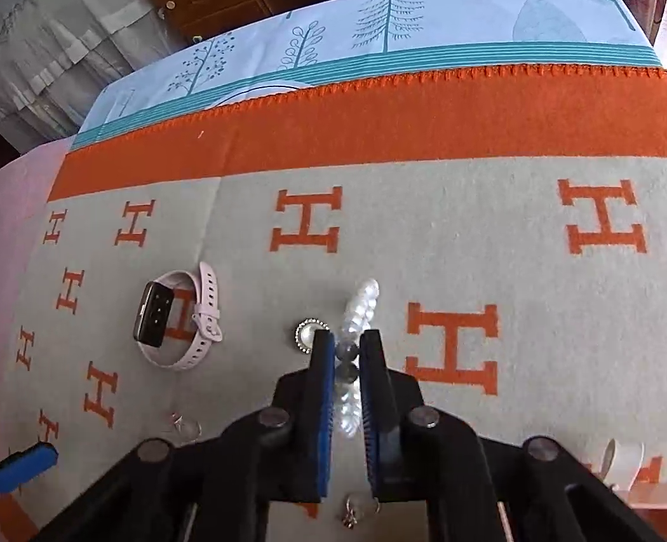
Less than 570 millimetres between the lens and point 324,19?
Yes
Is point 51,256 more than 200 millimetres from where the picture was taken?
Yes
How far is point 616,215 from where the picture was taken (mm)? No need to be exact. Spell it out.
One hundred sixty-six millimetres
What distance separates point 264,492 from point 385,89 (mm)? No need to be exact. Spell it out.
Two hundred fifty-eight millimetres
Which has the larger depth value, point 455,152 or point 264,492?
Point 455,152
